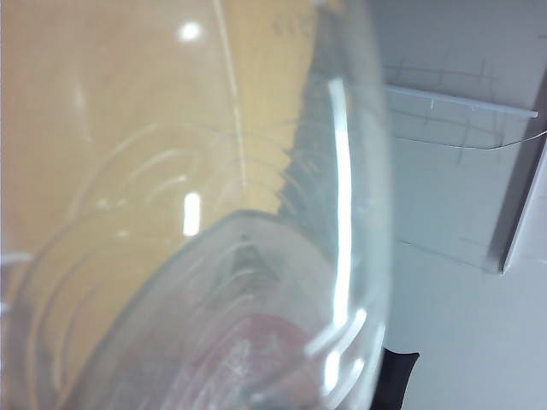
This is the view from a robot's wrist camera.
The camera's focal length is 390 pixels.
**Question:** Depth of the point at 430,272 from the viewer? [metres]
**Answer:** 1.666 metres

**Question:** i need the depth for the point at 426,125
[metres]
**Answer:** 1.606 metres

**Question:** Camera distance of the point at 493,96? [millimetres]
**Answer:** 1524 millimetres

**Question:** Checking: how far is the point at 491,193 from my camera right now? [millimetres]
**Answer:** 1563 millimetres

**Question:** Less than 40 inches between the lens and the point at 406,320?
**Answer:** nope

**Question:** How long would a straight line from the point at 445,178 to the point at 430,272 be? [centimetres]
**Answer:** 40.1 centimetres

